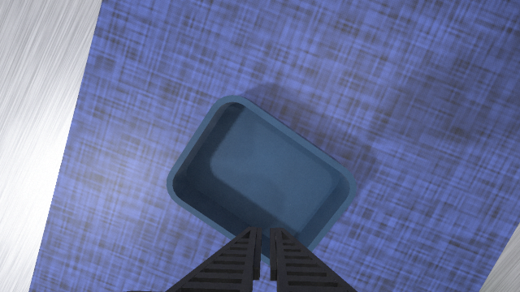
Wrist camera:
1. Work out how much the end effector should move sideways and vertically to point at pixel (151, 156). (in centimeters) Round it.
left 10, up 1
2. how do i move the hand so it points straight at pixel (318, 31), left/right and up/down
(in centimeters) Round it.
right 4, up 11
3. To get my fingers lined up with pixel (15, 182), which way and how far do I move sideways? (in centimeters) Round it.
left 22
4. Can you tell me the distance from the gripper's fingers to the tray located at (258, 176)? (in centimeters) Round it. Leave out the unit.
10
